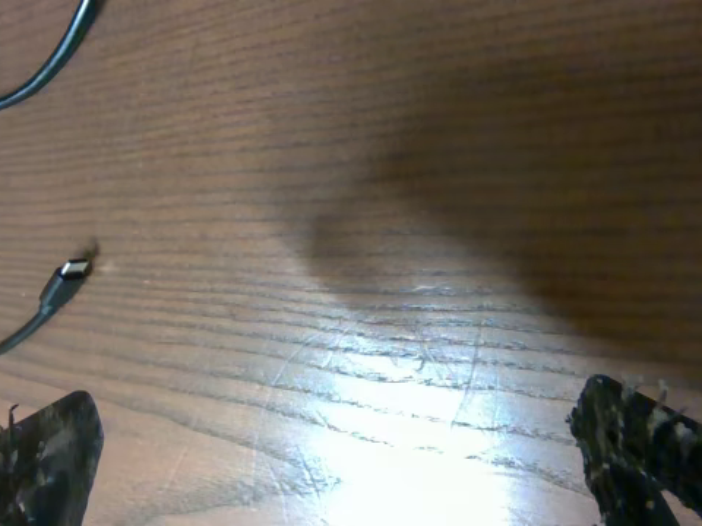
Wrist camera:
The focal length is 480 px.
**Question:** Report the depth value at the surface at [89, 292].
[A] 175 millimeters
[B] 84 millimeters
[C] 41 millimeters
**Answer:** [A]

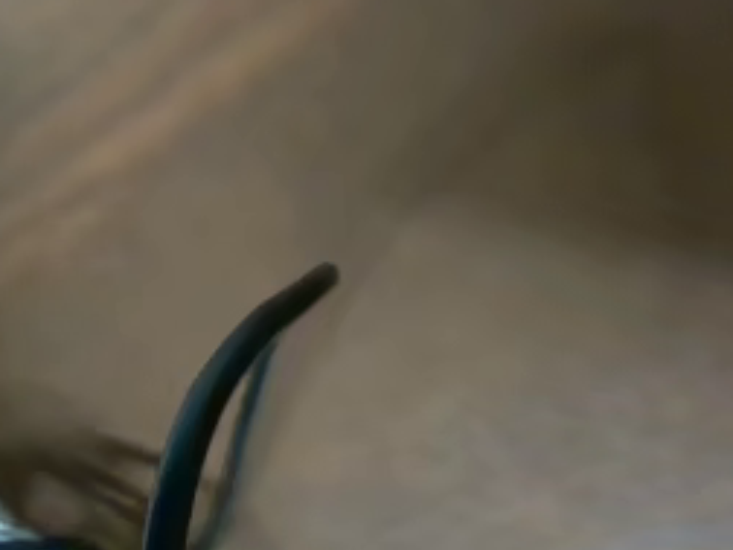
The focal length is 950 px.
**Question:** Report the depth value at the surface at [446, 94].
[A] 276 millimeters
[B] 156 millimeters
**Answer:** [A]

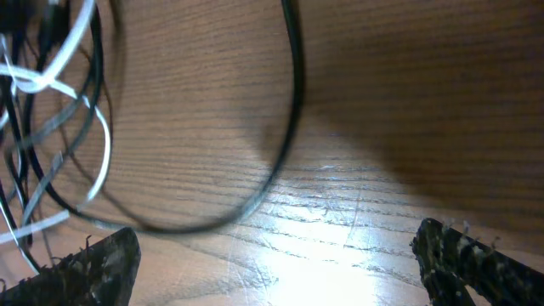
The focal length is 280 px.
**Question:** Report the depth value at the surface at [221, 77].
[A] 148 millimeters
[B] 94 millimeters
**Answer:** [A]

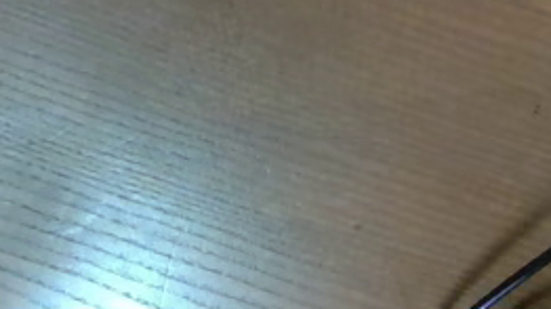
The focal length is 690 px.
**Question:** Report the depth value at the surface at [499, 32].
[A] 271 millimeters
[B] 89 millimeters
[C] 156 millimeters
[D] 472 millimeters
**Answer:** [A]

